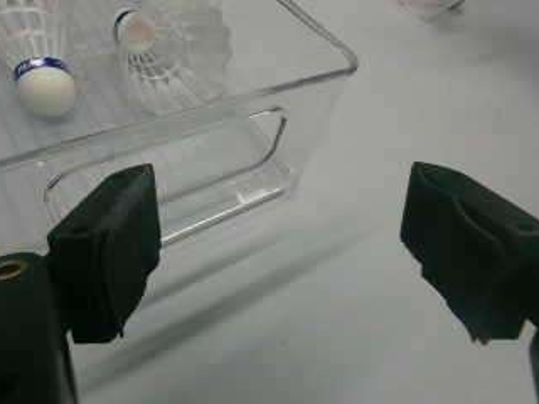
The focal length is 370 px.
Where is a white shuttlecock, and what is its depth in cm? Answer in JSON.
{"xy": [170, 32], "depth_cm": 22.1}
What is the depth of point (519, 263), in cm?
7.0
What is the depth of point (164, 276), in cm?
15.8
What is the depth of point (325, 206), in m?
0.200
